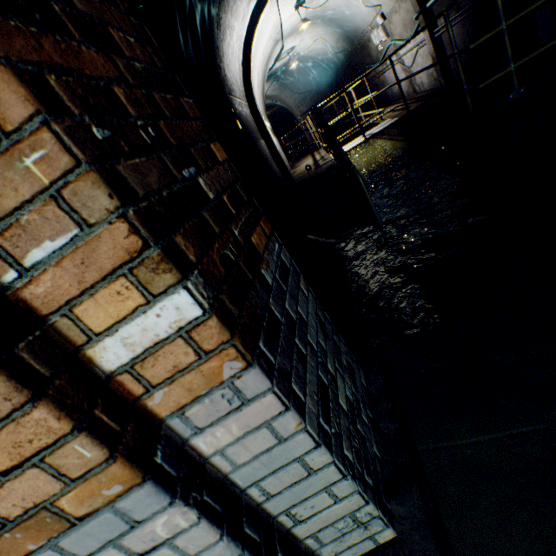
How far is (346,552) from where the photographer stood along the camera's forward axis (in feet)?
3.54

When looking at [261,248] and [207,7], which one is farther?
[207,7]

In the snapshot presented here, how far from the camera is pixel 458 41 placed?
5766 millimetres

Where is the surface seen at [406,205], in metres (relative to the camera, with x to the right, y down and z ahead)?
(2.27, -1.29, 4.93)

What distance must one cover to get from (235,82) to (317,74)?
9876mm

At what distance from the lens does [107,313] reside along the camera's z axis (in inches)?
24.2

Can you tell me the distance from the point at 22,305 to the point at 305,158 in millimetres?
12188

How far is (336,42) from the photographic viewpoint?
1123 centimetres

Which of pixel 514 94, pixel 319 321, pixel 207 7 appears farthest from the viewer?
pixel 207 7

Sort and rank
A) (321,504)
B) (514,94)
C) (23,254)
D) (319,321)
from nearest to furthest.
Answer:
(23,254) < (321,504) < (319,321) < (514,94)

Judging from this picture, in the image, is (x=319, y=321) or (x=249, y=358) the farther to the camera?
(x=319, y=321)

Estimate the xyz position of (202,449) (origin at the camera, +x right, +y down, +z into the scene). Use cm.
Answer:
(-21, 49, 79)

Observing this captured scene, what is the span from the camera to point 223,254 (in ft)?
2.76

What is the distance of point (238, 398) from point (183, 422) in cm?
16

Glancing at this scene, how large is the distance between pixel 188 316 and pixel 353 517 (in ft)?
3.22

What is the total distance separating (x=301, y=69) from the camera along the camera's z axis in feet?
44.8

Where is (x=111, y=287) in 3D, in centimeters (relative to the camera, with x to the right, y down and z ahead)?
(-36, 2, 60)

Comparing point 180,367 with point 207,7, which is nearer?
point 180,367

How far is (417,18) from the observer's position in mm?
6191

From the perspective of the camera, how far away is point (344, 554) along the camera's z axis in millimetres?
1083

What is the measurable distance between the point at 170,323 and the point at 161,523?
18.1 inches

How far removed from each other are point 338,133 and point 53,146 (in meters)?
15.1

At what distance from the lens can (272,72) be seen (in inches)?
506
